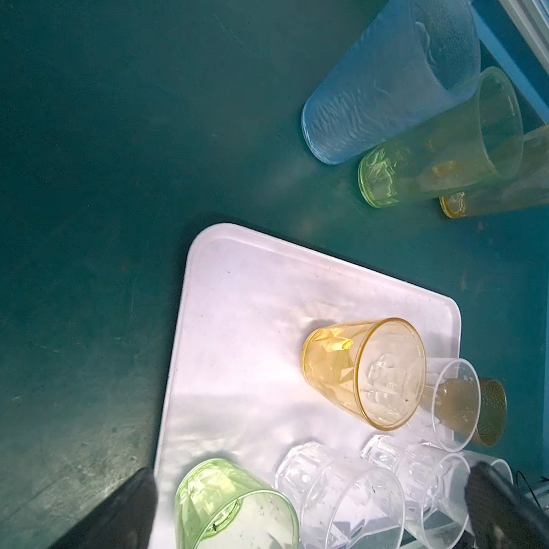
1. left or right of the gripper, the tall green tumbler at [461, 151]? Format: JSON
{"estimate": "right"}
2. In order to align with the tall blue tumbler at [406, 73], should the arm translate left or right? Format: JSON
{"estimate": "right"}
3. Quick one: fingertip distance to the tray at [263, 288]? Report lengths in meters. Format: JSON
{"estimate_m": 0.197}
4. Tool tip moves 0.1 metres along its heading. Still short of the tall green tumbler at [461, 151] afterwards? Format: JSON
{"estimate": true}
